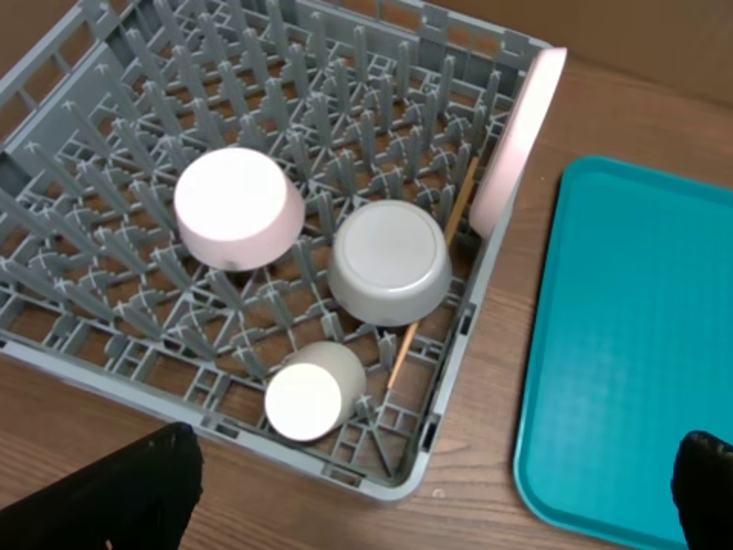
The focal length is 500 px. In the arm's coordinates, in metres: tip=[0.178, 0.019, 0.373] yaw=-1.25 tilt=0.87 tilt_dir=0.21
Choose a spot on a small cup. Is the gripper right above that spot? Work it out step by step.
Small cup: pixel (388, 277)
Spot straight below the gripper: (387, 482)
Offset right in the image ≈ -0.007 m
Offset up in the image ≈ 0.163 m
Image right, in the arm's axes = (cos(yaw), sin(yaw)) = (cos(-1.25), sin(-1.25)) = (0.315, -0.949)
Image up, in the arm's axes = (-sin(yaw), cos(yaw)) = (0.949, 0.315)
Move = offset right × image right + offset up × image up = -0.007 × (0.315, -0.949) + 0.163 × (0.949, 0.315) = (0.152, 0.058) m
Target = tip + move = (0.178, 0.019) + (0.152, 0.058) = (0.330, 0.077) m
Length of the move = √(0.152² + 0.058²) = 0.163 m
Lined up (within 0.02 m)? 0.163 ≥ 0.02, so no
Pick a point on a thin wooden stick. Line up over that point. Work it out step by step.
Thin wooden stick: pixel (457, 220)
Spot straight below the gripper: (387, 482)
Offset right in the image ≈ 0.062 m
Offset up in the image ≈ 0.256 m
Image right, in the arm's axes = (cos(yaw), sin(yaw)) = (cos(-1.25), sin(-1.25)) = (0.315, -0.949)
Image up, in the arm's axes = (-sin(yaw), cos(yaw)) = (0.949, 0.315)
Move = offset right × image right + offset up × image up = 0.062 × (0.315, -0.949) + 0.256 × (0.949, 0.315) = (0.262, 0.022) m
Target = tip + move = (0.178, 0.019) + (0.262, 0.022) = (0.440, 0.041) m
Length of the move = √(0.262² + 0.022²) = 0.263 m
Lined up already (within 0.02 m)? 0.263 ≥ 0.02, so no
